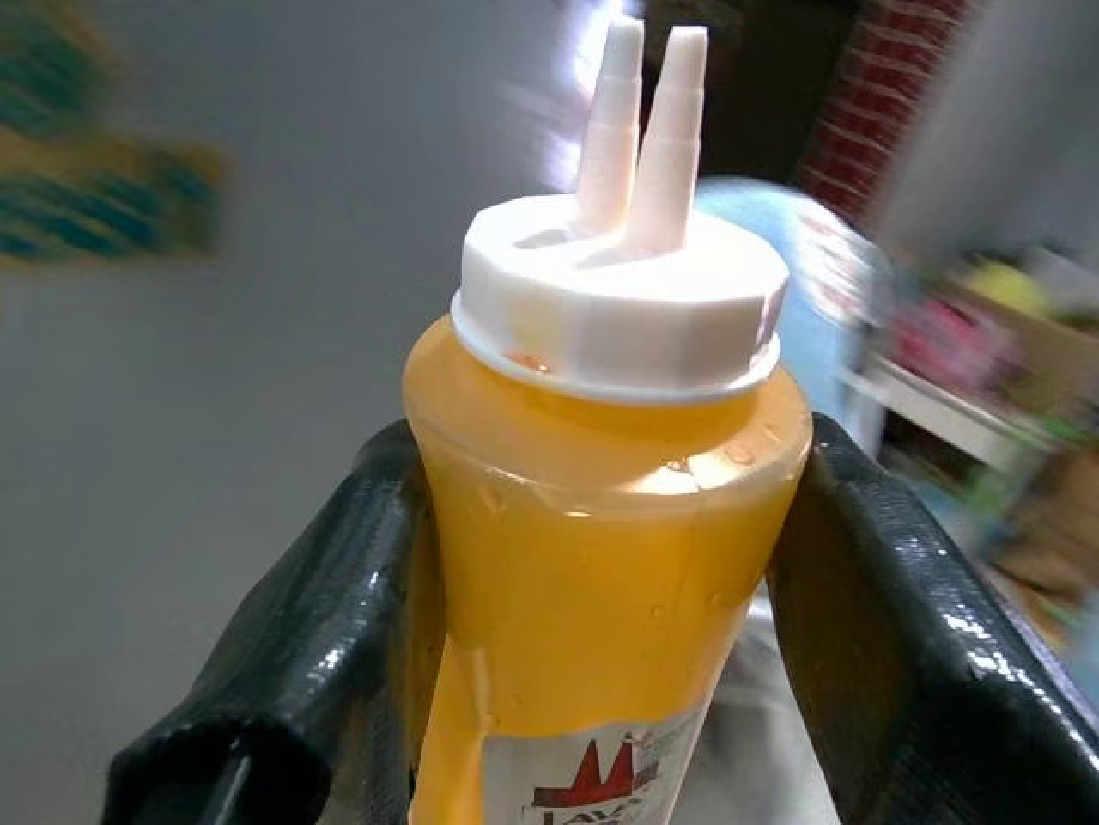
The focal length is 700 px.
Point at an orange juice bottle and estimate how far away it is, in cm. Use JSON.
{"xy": [605, 411], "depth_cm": 6.7}
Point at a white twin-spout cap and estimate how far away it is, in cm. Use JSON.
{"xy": [605, 293], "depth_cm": 6.0}
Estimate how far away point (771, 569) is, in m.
0.09
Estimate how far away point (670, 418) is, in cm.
6.7
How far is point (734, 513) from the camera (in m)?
0.07
